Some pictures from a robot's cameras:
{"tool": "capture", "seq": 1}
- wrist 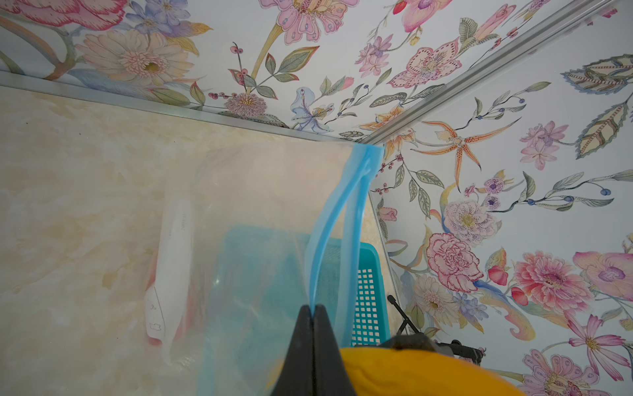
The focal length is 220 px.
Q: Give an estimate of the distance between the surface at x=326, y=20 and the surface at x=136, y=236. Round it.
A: ~42 cm
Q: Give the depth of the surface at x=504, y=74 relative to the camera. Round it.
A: ~54 cm
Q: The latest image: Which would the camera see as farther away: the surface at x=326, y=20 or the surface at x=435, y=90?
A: the surface at x=435, y=90
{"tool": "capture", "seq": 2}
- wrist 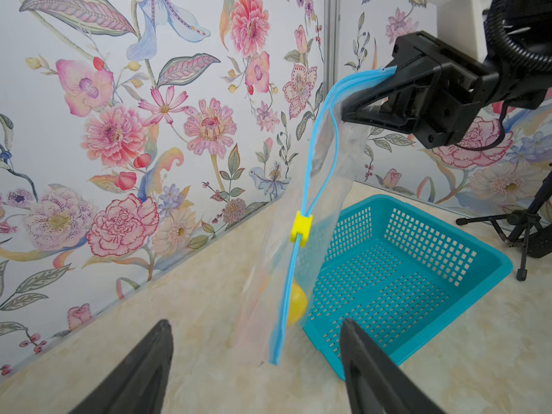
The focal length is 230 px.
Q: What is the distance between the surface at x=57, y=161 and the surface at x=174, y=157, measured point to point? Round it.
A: ~21 cm
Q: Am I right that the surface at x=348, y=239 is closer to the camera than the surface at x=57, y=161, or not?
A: no
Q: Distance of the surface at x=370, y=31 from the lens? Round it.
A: ~69 cm
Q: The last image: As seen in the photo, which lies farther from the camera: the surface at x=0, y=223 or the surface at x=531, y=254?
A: the surface at x=531, y=254
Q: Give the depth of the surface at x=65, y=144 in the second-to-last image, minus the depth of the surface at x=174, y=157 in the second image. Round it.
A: -22 cm
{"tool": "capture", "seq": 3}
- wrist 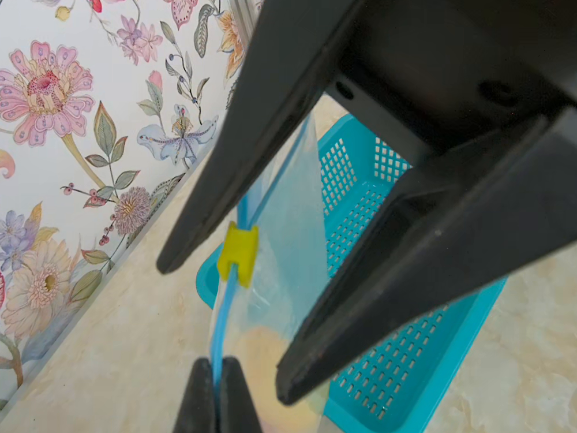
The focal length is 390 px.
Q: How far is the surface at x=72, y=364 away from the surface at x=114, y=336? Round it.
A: ~7 cm
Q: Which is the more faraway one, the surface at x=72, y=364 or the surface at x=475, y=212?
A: the surface at x=72, y=364
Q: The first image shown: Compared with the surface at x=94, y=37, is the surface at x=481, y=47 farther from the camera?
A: yes
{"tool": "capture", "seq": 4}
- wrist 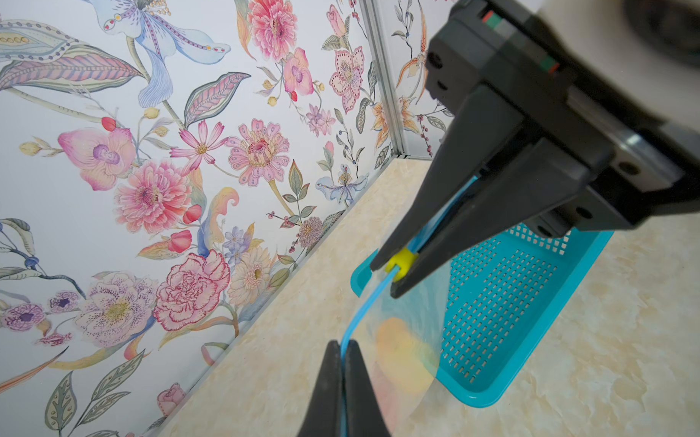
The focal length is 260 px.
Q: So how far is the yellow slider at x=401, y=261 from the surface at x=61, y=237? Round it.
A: ~49 cm
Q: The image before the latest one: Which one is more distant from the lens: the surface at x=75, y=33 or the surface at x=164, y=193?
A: the surface at x=164, y=193
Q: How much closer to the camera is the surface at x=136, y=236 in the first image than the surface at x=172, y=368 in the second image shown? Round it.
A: 8 cm
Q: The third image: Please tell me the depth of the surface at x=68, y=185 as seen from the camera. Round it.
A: ~55 cm
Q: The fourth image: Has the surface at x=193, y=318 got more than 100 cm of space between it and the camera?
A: no
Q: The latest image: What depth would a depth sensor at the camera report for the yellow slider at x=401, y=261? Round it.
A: ~11 cm
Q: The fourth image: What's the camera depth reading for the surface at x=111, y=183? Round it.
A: ~38 cm
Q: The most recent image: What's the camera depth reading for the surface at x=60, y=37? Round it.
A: ~31 cm
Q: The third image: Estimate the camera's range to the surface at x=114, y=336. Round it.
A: ~55 cm
